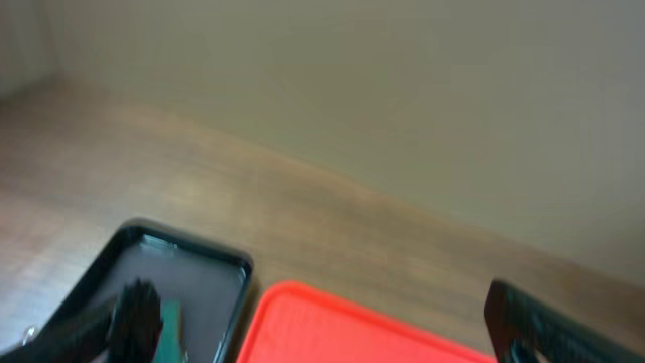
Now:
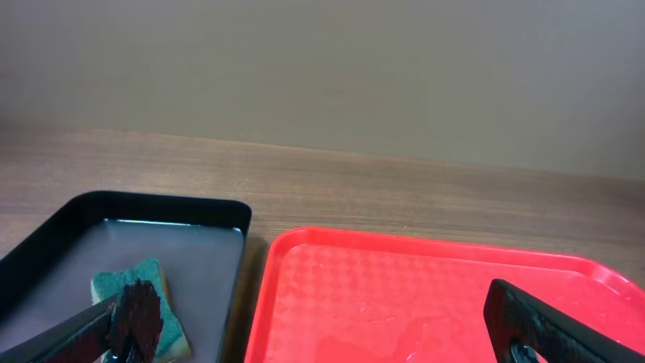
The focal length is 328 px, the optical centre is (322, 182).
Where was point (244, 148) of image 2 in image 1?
[266, 160]
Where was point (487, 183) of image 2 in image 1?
[466, 250]
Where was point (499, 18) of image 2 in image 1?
[535, 121]
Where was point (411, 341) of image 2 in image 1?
out of view
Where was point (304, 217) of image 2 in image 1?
[297, 261]
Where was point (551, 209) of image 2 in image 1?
hidden
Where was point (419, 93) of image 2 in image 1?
[437, 157]
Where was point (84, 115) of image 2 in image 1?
[132, 90]
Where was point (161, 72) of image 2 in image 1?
[207, 76]
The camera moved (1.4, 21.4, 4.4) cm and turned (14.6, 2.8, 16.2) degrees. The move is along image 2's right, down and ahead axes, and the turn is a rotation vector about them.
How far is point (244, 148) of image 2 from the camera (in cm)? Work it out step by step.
In image 1: (266, 160)
Lens distortion: small
Without the rotation = (266, 160) rotated by (-14.6, -2.8, -16.2) degrees = (256, 263)
Parallax in y = 263 - 148 = 115 px
Pixels from centre = 263 - 182 = 81 px
Depth = (focal length * move down - pixels from centre * move ahead) / parallax = (328 * 21.4 - 81 * 4.4) / 115 = (7019.2 - 356.4) / 115 = 6662.8 / 115 = 57.9 cm
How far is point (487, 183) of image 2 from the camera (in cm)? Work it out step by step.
In image 1: (466, 250)
Lens distortion: small
Without the rotation = (466, 250) rotated by (-14.6, -2.8, -16.2) degrees = (483, 295)
Parallax in y = 295 - 183 = 112 px
Pixels from centre = 295 - 182 = 113 px
Depth = (focal length * move down - pixels from centre * move ahead) / parallax = (328 * 21.4 - 113 * 4.4) / 112 = (7019.2 - 497.2) / 112 = 6522 / 112 = 58.2 cm
